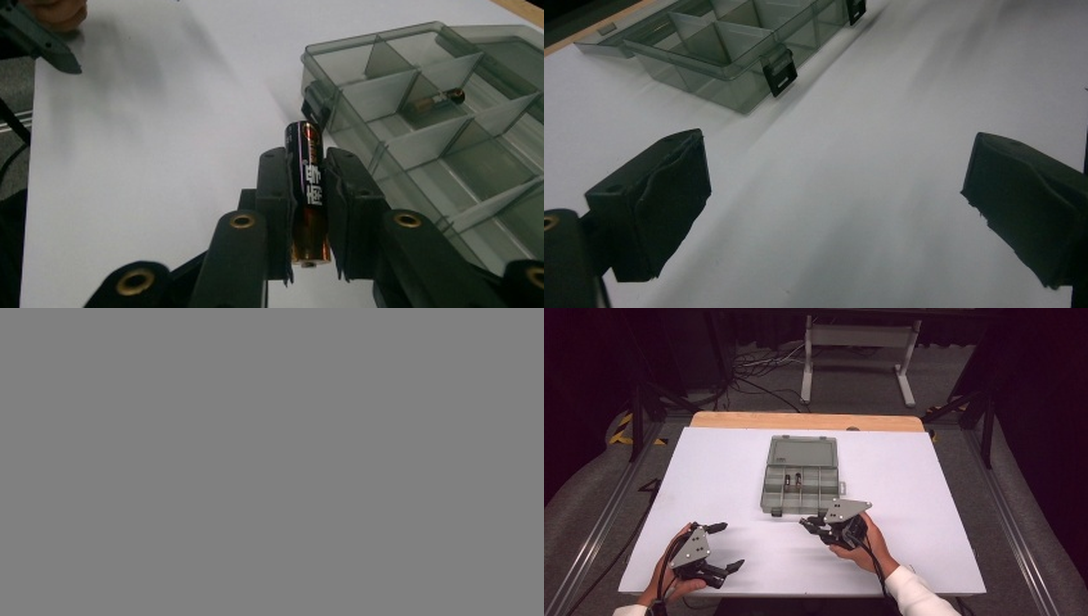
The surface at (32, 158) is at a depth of 201 millimetres.
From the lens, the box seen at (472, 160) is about 185 millimetres away.
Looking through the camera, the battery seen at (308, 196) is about 90 millimetres away.
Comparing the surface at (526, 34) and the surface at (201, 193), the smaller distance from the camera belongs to the surface at (201, 193).
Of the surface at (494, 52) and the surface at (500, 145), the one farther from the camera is the surface at (494, 52).
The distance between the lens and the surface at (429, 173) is 201 millimetres.
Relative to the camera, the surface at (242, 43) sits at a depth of 291 millimetres.
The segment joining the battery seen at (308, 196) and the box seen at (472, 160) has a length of 149 millimetres.
